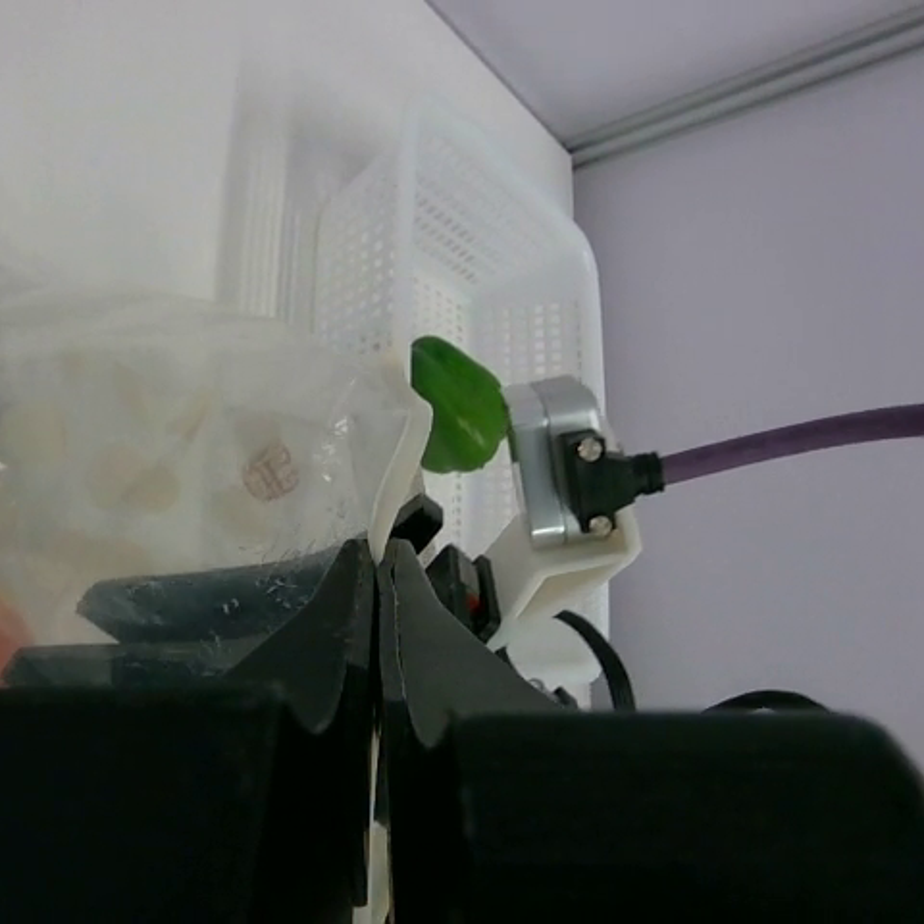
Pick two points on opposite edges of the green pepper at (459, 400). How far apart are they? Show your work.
True size ≈ 8.6 cm
Endpoints: (453, 345), (468, 471)
Apparent size = √((468 - 453)² + (471 - 345)²) = 127 px
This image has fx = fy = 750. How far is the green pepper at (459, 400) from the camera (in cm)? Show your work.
Distance = focal length · true size / apparent size = 750 · 8.6 / 127 = 50.8 cm
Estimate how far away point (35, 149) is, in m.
0.35
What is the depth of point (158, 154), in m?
0.41
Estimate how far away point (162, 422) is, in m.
0.34
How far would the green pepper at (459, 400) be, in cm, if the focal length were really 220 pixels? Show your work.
Distance = focal length · true size / apparent size = 220 · 8.6 / 127 = 14.9 cm
